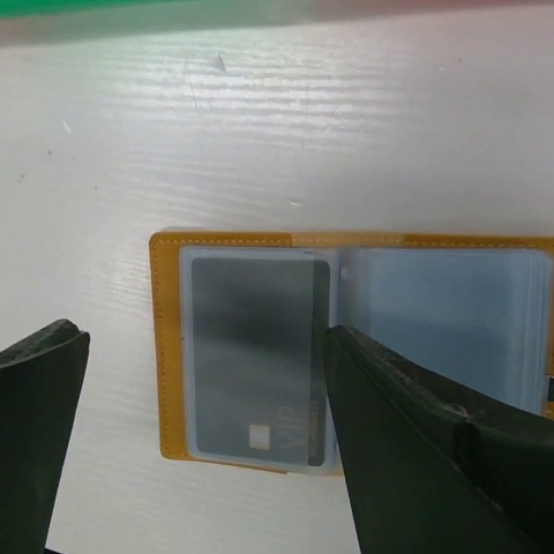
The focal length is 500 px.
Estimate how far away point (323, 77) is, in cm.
18.3
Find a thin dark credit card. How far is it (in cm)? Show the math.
Position in the image: (260, 299)
Opposite edges: (256, 458), (261, 260)
Apparent size = √((261 − 256)² + (458 − 260)²) = 198 px
Real size ≈ 8.5 cm
Distance = focal length × real size / apparent size = 500 × 8.5 / 198 = 21.5 cm
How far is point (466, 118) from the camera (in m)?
0.174
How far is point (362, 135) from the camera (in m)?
0.183
